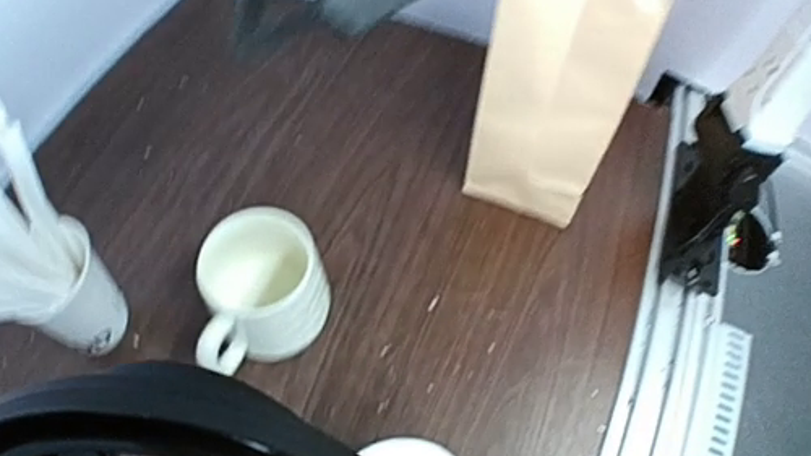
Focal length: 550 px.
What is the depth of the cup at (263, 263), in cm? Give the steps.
Physical size ~ 12.7 cm
Edge pixels: (263, 206), (263, 361)
Apparent size = 361 - 206 = 155 px
Distance = focal length * physical size / apparent size = 550 * 12.7 / 155 = 45.1 cm
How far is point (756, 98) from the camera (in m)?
0.362
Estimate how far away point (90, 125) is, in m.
0.582
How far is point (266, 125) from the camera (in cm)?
57.8
